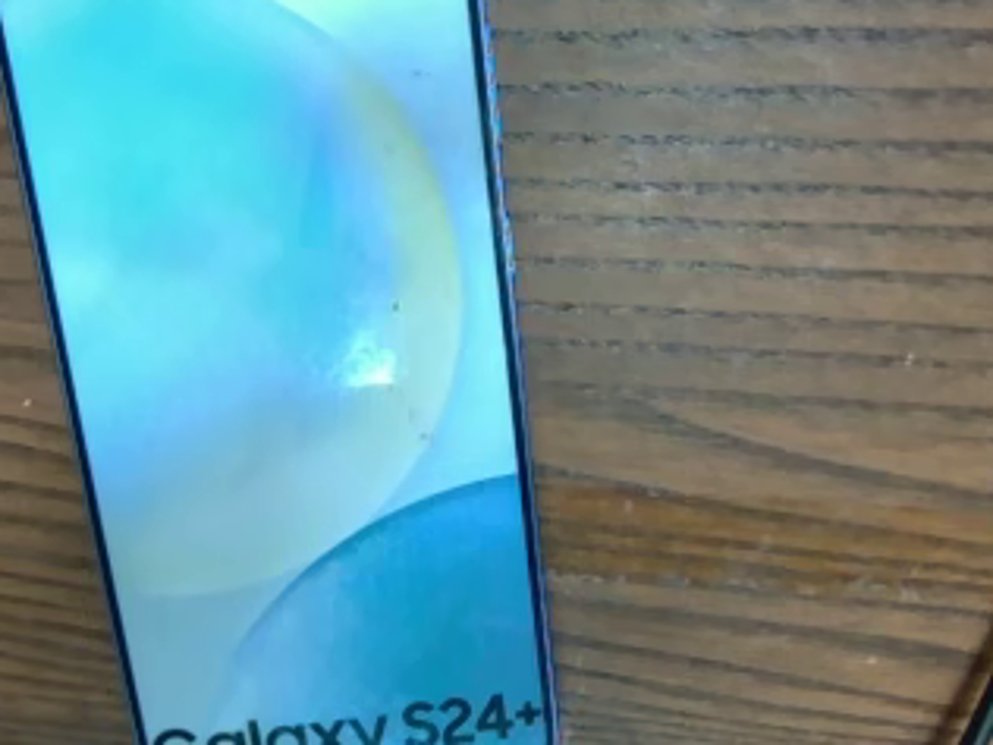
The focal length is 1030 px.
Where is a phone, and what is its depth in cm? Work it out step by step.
Position in the image: (249, 92)
Edge pixels: (67, 385), (514, 338)
Apparent size = sqrt((514 - 67)^2 + (385 - 338)^2) = 449 px
Physical size ≈ 7.4 cm
Depth = focal length * physical size / apparent size = 1030 * 7.4 / 449 = 17.0 cm
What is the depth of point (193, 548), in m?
0.174
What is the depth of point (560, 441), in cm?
18.0
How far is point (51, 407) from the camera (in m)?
0.175
